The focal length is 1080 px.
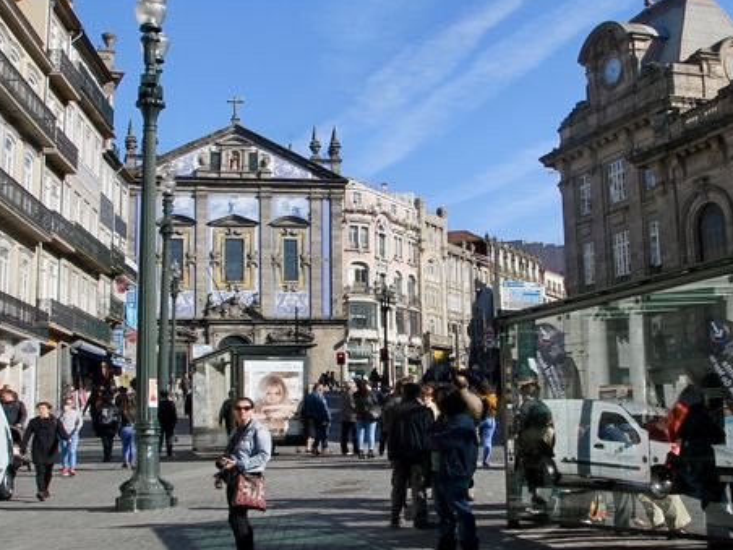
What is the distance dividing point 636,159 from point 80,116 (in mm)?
22846

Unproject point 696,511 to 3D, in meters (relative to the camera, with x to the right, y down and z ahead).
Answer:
(2.58, 1.85, 8.44)

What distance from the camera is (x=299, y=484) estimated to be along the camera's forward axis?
17876 millimetres

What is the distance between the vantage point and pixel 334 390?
162 ft

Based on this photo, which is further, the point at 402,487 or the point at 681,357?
the point at 402,487

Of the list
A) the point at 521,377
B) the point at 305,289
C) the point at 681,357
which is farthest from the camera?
the point at 305,289

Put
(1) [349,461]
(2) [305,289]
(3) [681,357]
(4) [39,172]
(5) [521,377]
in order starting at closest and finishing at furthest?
(3) [681,357] < (5) [521,377] < (1) [349,461] < (4) [39,172] < (2) [305,289]

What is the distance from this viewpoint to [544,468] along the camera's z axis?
10.7 meters

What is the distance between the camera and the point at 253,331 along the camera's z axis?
71.7m

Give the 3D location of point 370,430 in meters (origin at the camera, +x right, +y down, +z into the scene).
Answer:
(0.09, 3.35, 23.35)

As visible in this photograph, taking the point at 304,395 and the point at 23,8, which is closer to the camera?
the point at 304,395

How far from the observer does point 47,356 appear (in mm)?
39062

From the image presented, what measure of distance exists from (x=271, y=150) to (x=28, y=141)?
39.4 meters

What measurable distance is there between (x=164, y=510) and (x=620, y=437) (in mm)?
7113

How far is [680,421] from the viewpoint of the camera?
8582 millimetres

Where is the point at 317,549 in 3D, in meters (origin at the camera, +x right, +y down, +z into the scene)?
(-0.47, 2.64, 10.50)

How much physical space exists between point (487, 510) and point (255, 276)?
197ft

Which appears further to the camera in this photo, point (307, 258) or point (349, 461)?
point (307, 258)

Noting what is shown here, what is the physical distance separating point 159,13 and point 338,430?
78.0ft

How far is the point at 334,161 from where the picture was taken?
7611cm

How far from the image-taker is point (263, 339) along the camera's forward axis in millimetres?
71565

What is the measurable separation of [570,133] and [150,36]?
42499mm

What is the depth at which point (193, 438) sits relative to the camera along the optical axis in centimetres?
2781
